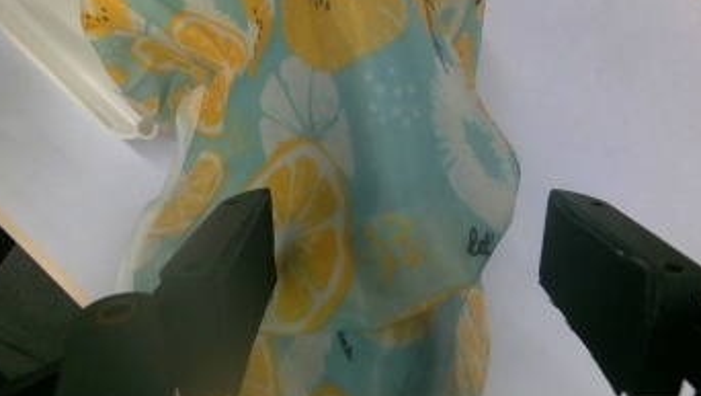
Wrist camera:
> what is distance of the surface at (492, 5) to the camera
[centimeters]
Roughly 32.3 cm.
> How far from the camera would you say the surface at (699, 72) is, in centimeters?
I'd estimate 31.0 cm.
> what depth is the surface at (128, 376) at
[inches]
Its depth is about 2.1 in.
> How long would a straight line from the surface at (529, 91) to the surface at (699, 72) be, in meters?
Straight line: 0.122 m.
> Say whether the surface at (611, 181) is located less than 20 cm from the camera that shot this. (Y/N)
N
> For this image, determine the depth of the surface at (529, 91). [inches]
12.8 in from the camera.
